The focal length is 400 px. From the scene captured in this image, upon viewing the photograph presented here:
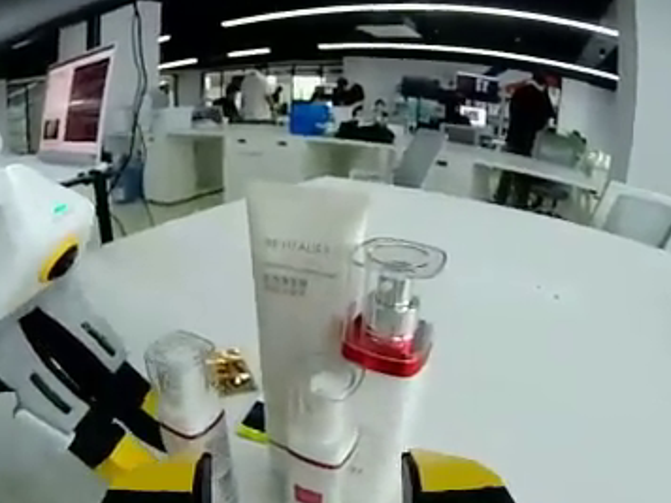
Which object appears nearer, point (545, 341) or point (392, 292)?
point (392, 292)

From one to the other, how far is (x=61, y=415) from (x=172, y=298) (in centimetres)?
32.5

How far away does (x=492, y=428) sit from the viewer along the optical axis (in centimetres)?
28.0

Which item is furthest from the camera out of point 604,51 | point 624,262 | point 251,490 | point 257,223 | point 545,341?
point 604,51

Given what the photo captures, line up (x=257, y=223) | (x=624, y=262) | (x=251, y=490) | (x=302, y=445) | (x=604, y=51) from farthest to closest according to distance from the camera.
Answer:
(x=604, y=51) → (x=624, y=262) → (x=251, y=490) → (x=257, y=223) → (x=302, y=445)

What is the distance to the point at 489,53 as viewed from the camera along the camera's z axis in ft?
15.027

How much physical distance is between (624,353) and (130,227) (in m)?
3.236

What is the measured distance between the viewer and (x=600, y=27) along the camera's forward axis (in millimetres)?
3416

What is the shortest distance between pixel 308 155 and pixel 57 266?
2644 mm

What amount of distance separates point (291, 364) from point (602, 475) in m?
0.258

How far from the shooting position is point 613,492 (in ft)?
0.668

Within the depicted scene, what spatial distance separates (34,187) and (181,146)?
12.186 ft

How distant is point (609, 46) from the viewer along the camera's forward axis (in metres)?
3.929

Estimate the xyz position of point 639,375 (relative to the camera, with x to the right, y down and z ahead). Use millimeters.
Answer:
(345, 129, 336)

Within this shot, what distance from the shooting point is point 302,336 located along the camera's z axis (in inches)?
7.51

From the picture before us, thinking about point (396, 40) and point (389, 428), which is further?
point (396, 40)

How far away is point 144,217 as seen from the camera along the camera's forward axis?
317.5 centimetres

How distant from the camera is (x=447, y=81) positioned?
4.871 m

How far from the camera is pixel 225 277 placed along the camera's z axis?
1.719 feet

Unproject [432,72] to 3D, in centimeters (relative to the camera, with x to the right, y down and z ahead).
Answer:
(133.1, -242.5, 491.8)

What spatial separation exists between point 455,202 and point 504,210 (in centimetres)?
13.7

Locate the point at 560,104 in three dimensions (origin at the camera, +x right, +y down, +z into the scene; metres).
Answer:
(2.983, -1.973, 4.425)

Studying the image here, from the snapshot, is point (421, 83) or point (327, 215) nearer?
point (327, 215)
